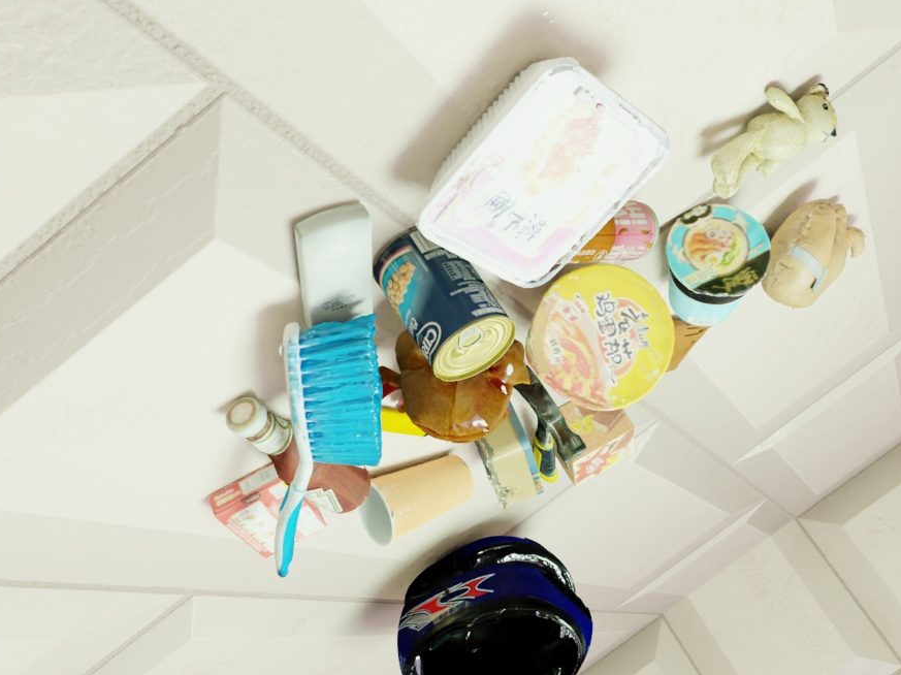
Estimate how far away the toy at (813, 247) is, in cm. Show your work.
Endpoints: (847, 212), (766, 294)
True span ~ 14.2 cm
Apparent span = sqrt((847 - 766)**2 + (294 - 212)**2) = 115 px
Focal length ~ 950 px
Distance from the camera = focal length * true span / apparent span = 950 * 14.2 / 115 = 117.3 cm
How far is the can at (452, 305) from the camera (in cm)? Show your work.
Endpoints: (402, 233), (488, 369)
True span ~ 13.2 cm
Apparent span = sqrt((488 - 402)**2 + (369 - 233)**2) = 161 px
Distance from the camera = focal length * true span / apparent span = 950 * 13.2 / 161 = 77.9 cm
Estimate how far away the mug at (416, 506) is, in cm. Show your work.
Endpoints: (362, 520), (467, 465)
True span ~ 14.0 cm
Apparent span = sqrt((467 - 362)**2 + (520 - 465)**2) = 119 px
Distance from the camera = focal length * true span / apparent span = 950 * 14.0 / 119 = 111.8 cm
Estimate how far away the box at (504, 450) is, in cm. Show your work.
Endpoints: (508, 407), (542, 492)
True span ~ 10.7 cm
Apparent span = sqrt((542 - 508)**2 + (492 - 407)**2) = 92 px
Distance from the camera = focal length * true span / apparent span = 950 * 10.7 / 92 = 110.5 cm
